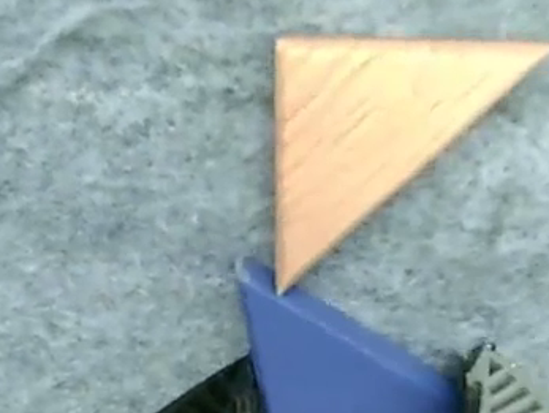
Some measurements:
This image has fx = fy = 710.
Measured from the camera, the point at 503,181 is 102 millimetres away.
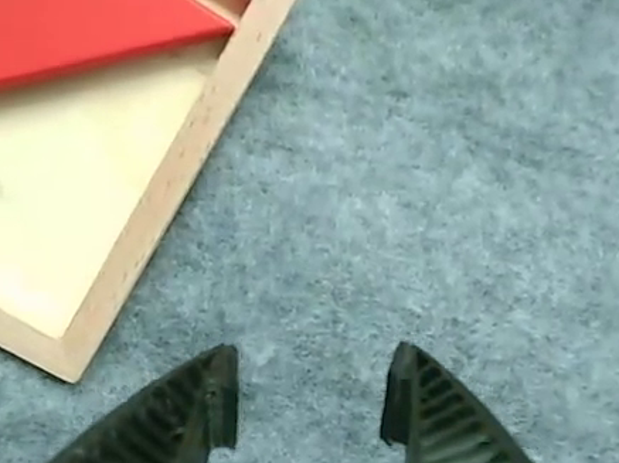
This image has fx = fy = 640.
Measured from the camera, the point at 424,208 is 185 millimetres away.
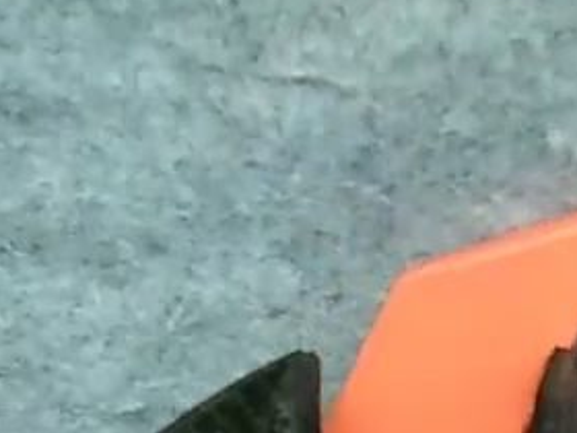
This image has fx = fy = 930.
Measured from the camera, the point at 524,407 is 127 millimetres away.
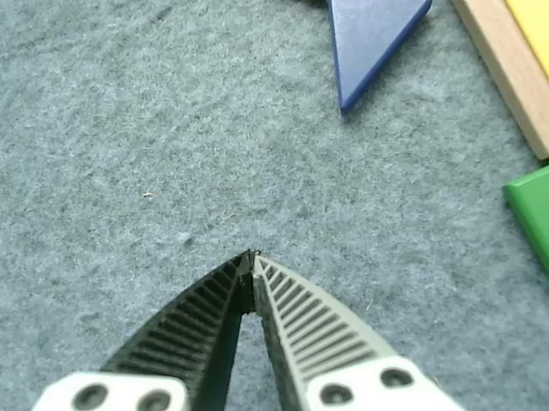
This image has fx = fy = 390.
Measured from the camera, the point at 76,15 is 173 millimetres away.
